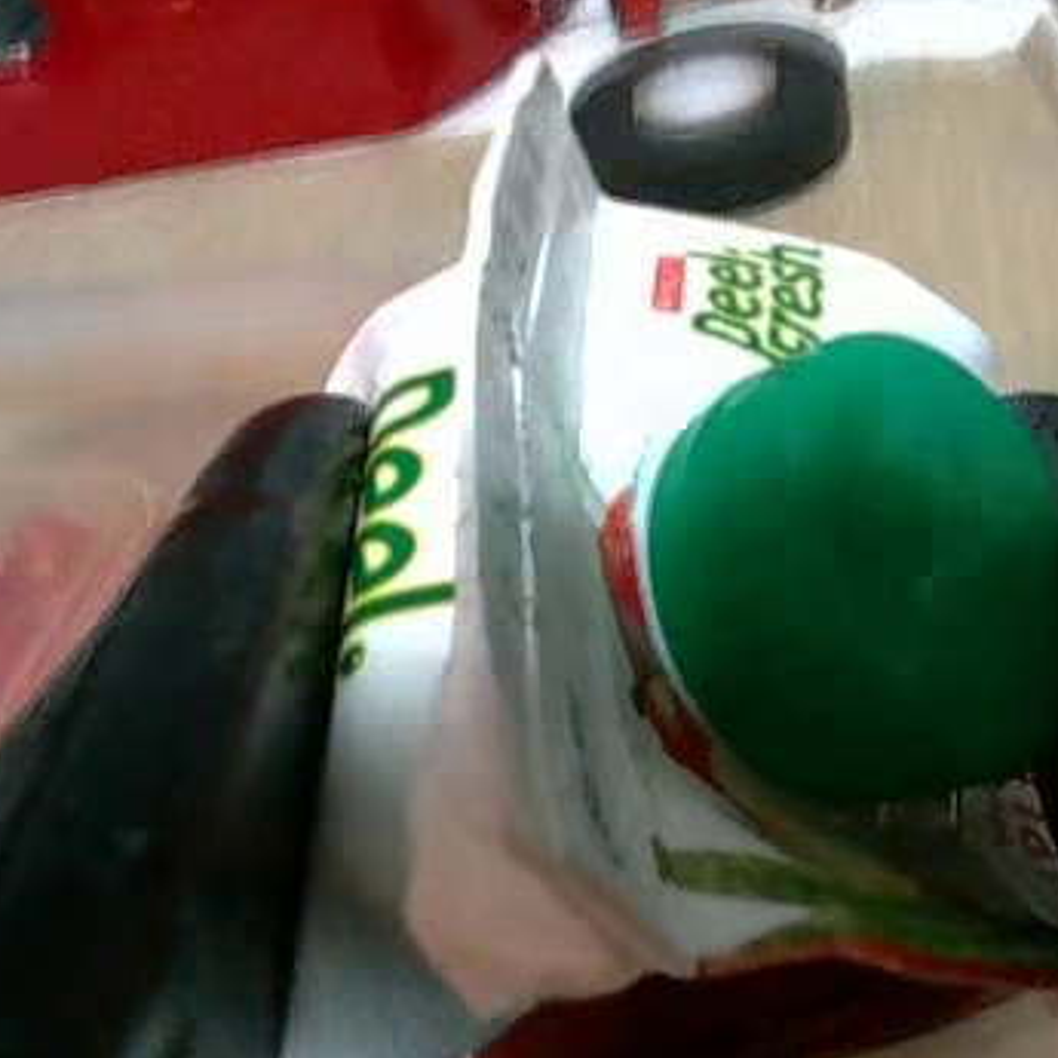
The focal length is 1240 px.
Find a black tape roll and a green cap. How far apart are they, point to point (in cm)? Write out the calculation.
Black tape roll: at (706, 118), depth ~ 31.1 cm
Green cap: at (857, 535), depth ~ 7.0 cm
Offset across the image ~ 7.3 cm
Depth offset = 31.1 - 7.0 = 24.1 cm
Distance = sqrt(offset across the image**2 + depth offset**2) = sqrt(7.3**2 + 24.1**2) = 25.2 cm
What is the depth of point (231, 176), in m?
0.371
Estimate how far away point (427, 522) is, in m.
0.077
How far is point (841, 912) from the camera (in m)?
0.069
